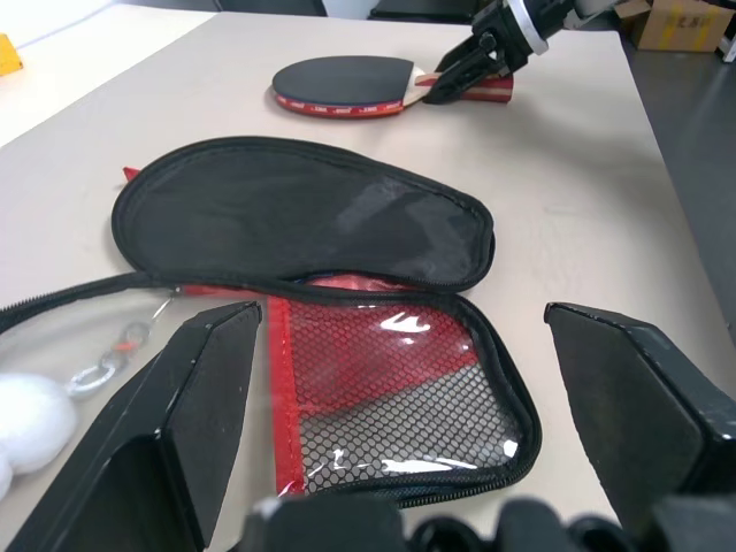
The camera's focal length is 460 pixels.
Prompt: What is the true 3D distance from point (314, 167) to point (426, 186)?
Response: 0.087 m

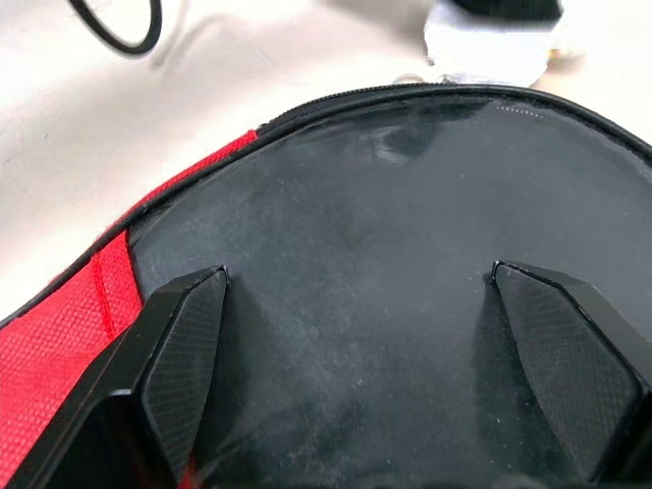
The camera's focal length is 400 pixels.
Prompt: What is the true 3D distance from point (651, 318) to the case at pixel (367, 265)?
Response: 0.071 m

